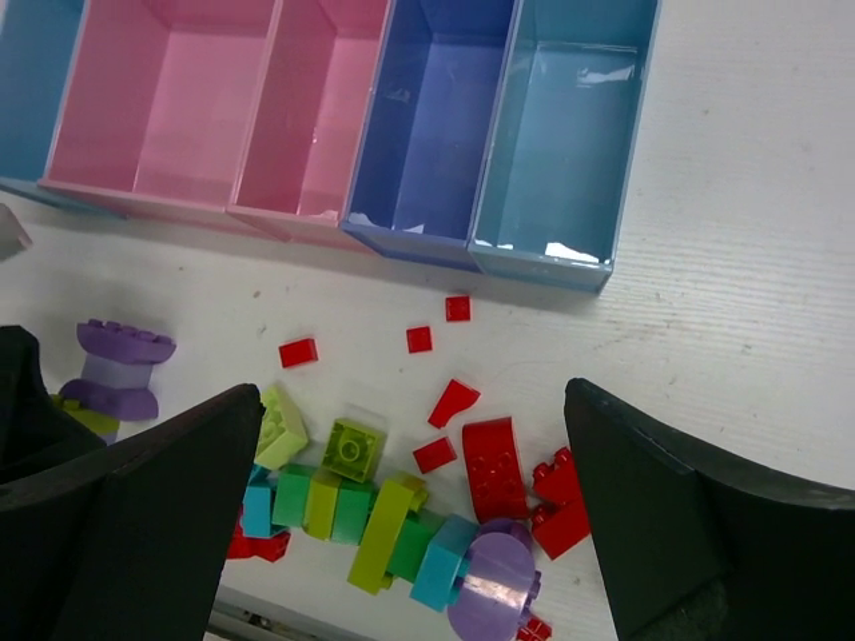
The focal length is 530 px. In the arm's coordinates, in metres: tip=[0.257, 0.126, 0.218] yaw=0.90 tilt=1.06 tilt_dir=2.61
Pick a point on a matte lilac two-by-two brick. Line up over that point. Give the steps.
Matte lilac two-by-two brick: at (123, 353)
Where the gripper would land: (496, 403)
Error right in the picture ≈ -0.260 m
Error up in the picture ≈ 0.038 m
Picture right, in the arm's axes = (cos(yaw), sin(yaw)) = (cos(0.90), sin(0.90)) = (0.622, 0.783)
Picture up, in the arm's axes = (-sin(yaw), cos(yaw)) = (-0.783, 0.622)
Move = error right * picture right + error up * picture up = -0.260 * (0.622, 0.783) + 0.038 * (-0.783, 0.622) = (-0.191, -0.180) m
New position = tip + move = (0.257, 0.126) + (-0.191, -0.180) = (0.066, -0.054) m
Distance to move = sqrt((-0.191)^2 + (-0.180)^2) = 0.262 m
Lined up before the move (within 0.02 m)? 0.262 >= 0.02, so no
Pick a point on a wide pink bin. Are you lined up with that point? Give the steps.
Wide pink bin: at (291, 190)
Where the gripper would land: (496, 403)
Error right in the picture ≈ -0.137 m
Error up in the picture ≈ 0.150 m
Picture right, in the arm's axes = (cos(yaw), sin(yaw)) = (cos(0.90), sin(0.90)) = (0.622, 0.783)
Picture up, in the arm's axes = (-sin(yaw), cos(yaw)) = (-0.783, 0.622)
Move = error right * picture right + error up * picture up = -0.137 * (0.622, 0.783) + 0.150 * (-0.783, 0.622) = (-0.203, -0.014) m
New position = tip + move = (0.257, 0.126) + (-0.203, -0.014) = (0.054, 0.112) m
Distance to move = sqrt((-0.203)^2 + (-0.014)^2) = 0.203 m
Lined up (within 0.02 m)? 0.203 >= 0.02, so no
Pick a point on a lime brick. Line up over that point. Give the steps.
Lime brick: at (354, 446)
Where the gripper would land: (496, 403)
Error right in the picture ≈ -0.093 m
Error up in the picture ≈ -0.026 m
Picture right, in the arm's axes = (cos(yaw), sin(yaw)) = (cos(0.90), sin(0.90)) = (0.622, 0.783)
Picture up, in the arm's axes = (-sin(yaw), cos(yaw)) = (-0.783, 0.622)
Move = error right * picture right + error up * picture up = -0.093 * (0.622, 0.783) + (-0.026) * (-0.783, 0.622) = (-0.037, -0.089) m
New position = tip + move = (0.257, 0.126) + (-0.037, -0.089) = (0.220, 0.037) m
Distance to move = sqrt((-0.037)^2 + (-0.089)^2) = 0.096 m
Lined up before the move (within 0.02 m)? 0.096 >= 0.02, so no
